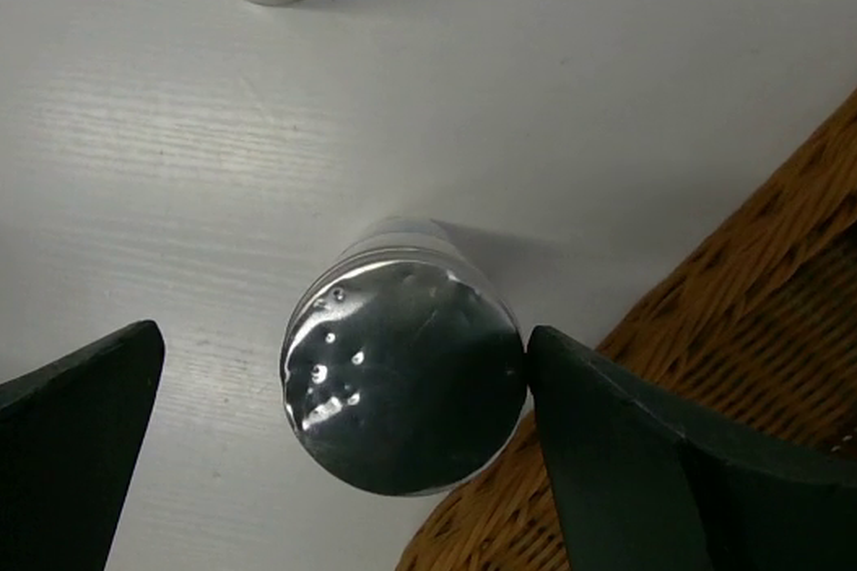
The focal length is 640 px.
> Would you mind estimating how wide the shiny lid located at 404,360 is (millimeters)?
53 millimeters
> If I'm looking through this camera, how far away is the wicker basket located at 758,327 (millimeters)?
273 millimeters
